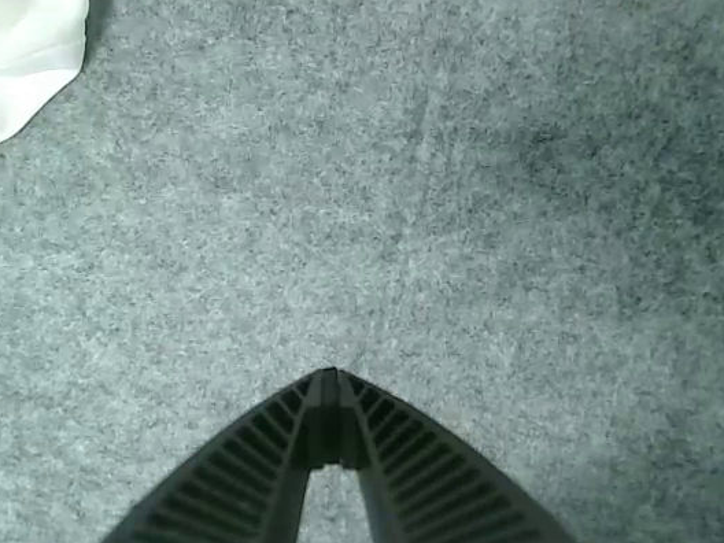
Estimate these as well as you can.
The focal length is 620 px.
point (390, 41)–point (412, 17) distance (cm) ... 1.0
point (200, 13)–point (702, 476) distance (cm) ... 24.2
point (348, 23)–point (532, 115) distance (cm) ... 6.9
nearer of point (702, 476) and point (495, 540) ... point (495, 540)
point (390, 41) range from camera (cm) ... 20.8
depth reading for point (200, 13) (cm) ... 21.2
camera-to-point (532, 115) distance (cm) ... 20.8
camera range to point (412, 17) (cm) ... 20.6
